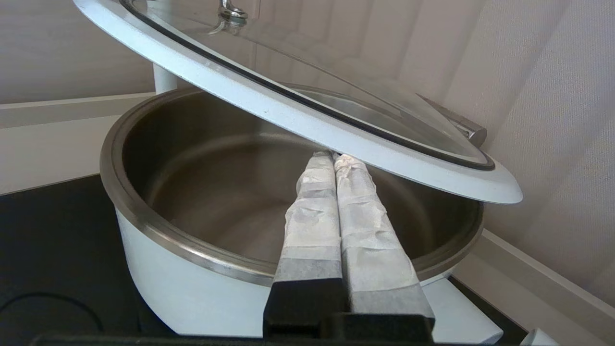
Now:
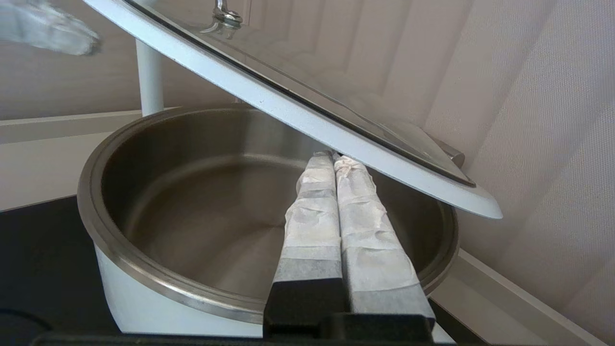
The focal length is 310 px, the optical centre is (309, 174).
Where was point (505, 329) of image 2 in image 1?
[528, 306]
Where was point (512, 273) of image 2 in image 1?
[535, 251]
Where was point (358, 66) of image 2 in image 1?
[374, 43]
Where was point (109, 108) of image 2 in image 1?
[124, 92]
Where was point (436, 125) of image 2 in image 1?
[457, 101]
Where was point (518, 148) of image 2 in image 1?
[544, 122]
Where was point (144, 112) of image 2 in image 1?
[158, 94]
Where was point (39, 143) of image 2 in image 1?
[57, 126]
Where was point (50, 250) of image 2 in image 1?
[73, 226]
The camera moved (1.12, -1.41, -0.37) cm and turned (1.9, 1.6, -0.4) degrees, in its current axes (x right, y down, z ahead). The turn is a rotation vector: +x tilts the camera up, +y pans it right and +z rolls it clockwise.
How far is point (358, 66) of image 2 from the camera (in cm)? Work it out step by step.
In image 1: (374, 43)
Lens distortion: small
Corrected for the turn = (374, 43) rotated by (-1.9, -1.6, 0.4) degrees = (365, 56)
Parallax in y = 56 - 66 = -10 px
Pixels from centre = 56 - 174 = -118 px
Depth = (focal length * move down - pixels from centre * move ahead) / parallax = (310 * (-1.41) - (-118) * (-0.37)) / (-10) = (-437.1 - 43.66) / (-10) = -480.76 / (-10) = 48.1 cm
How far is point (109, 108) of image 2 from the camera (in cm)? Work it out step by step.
In image 1: (124, 92)
Lens distortion: small
Corrected for the turn = (124, 92) rotated by (-1.9, -1.6, 0.4) degrees = (114, 100)
Parallax in y = 100 - 108 = -8 px, too small to triangulate
Estimated depth ~ 55.2 cm
